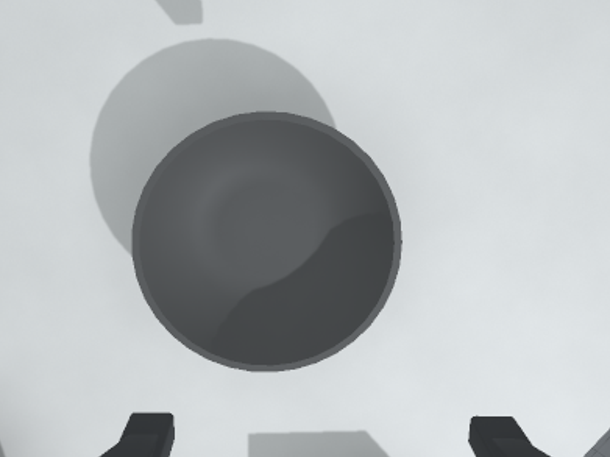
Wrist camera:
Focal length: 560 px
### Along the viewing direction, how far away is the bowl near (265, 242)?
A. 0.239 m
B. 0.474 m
A

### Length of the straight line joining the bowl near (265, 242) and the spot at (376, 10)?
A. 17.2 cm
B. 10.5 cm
B

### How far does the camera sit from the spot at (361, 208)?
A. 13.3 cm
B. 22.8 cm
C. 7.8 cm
B

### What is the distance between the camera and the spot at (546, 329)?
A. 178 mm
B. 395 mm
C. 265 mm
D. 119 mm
C

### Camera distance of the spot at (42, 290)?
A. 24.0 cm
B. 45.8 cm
A

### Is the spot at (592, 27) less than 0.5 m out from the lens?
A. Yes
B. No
A

